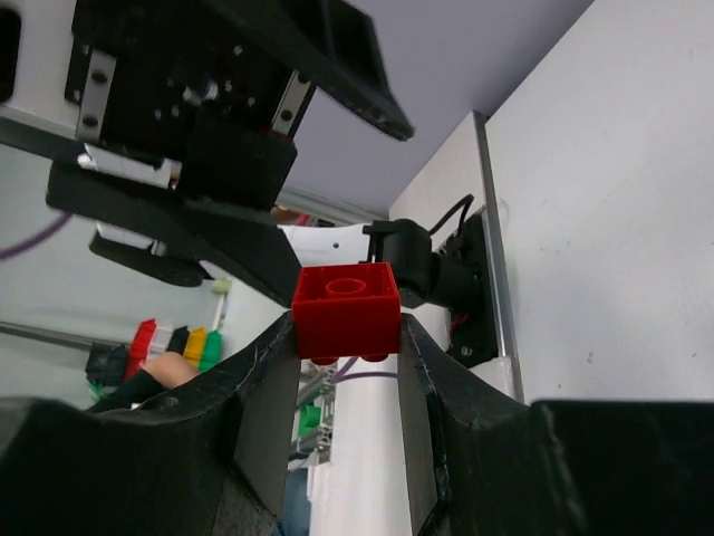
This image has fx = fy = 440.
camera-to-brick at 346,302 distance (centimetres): 13
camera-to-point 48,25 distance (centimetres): 17
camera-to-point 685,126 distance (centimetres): 35
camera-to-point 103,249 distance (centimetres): 45
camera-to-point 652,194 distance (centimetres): 36
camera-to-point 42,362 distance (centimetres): 210
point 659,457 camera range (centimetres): 3
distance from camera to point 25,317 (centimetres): 212
